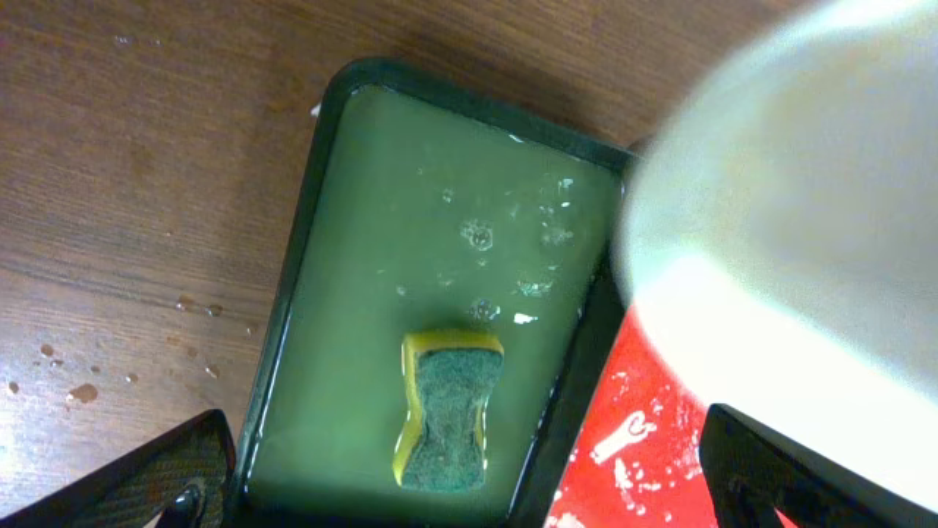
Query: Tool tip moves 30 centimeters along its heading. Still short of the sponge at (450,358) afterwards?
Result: No
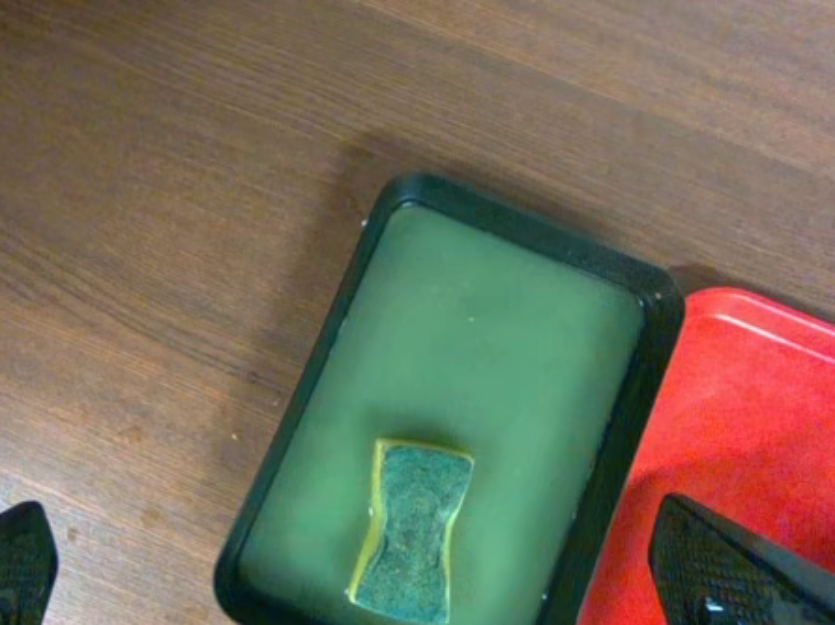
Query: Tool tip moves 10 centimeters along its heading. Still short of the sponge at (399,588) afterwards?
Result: Yes
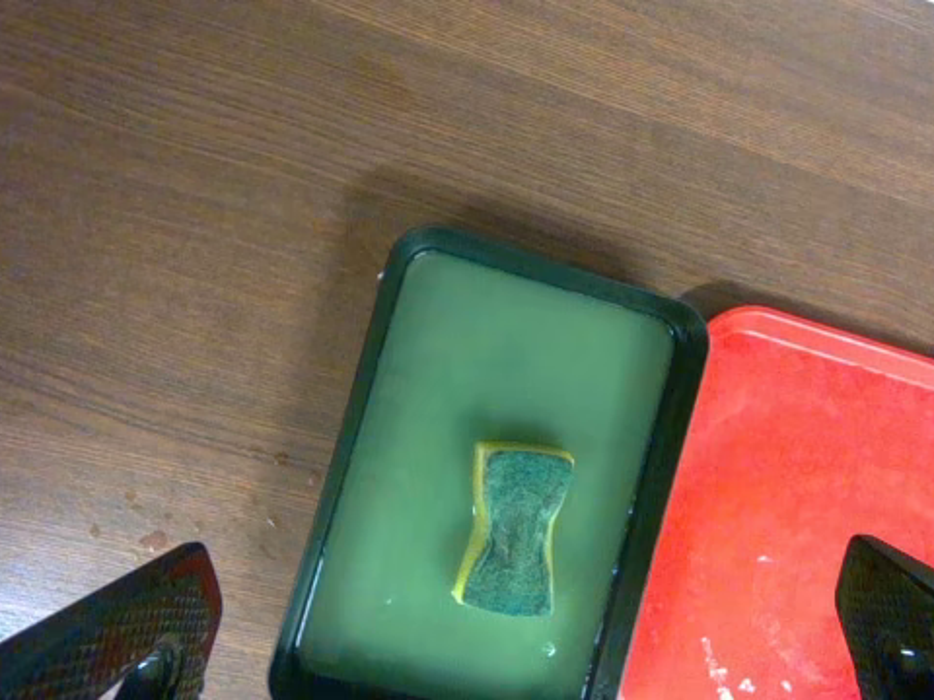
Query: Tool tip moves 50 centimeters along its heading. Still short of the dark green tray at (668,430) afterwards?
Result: No
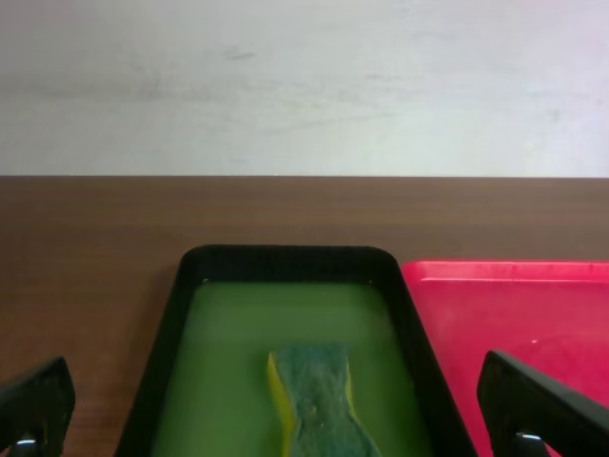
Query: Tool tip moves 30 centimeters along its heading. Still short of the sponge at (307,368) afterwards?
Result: No
